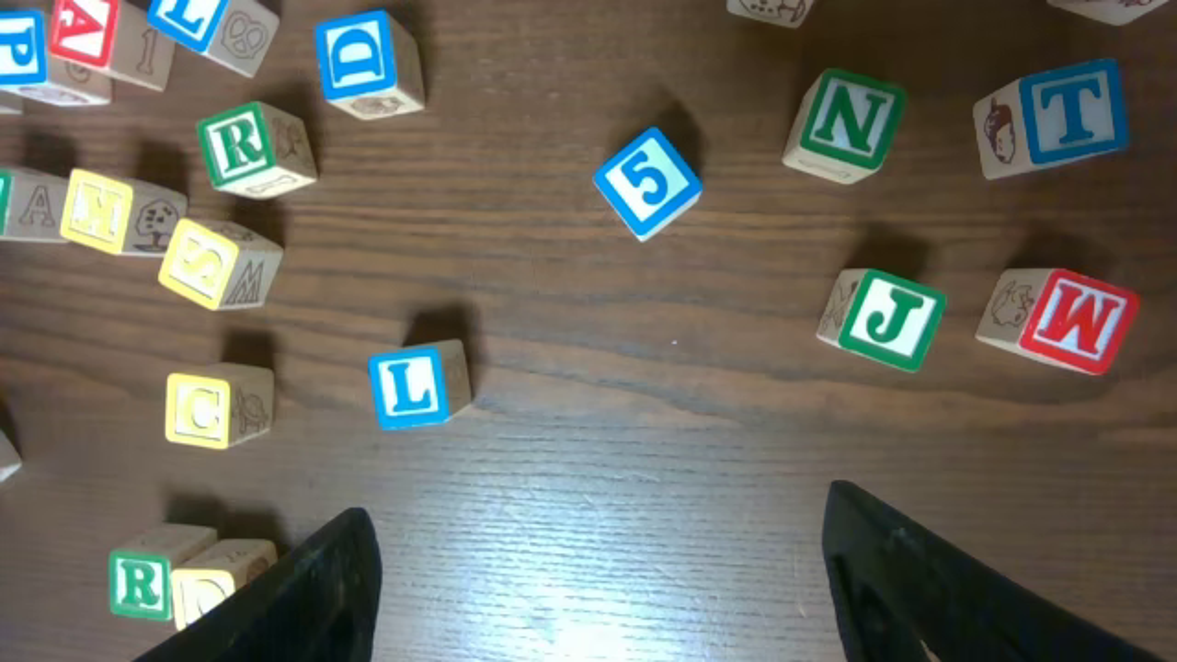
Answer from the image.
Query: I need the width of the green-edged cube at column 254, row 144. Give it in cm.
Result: About 4 centimetres.
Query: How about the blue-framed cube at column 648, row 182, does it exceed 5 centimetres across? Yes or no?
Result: No.
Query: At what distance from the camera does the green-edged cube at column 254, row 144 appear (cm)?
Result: About 24 centimetres.
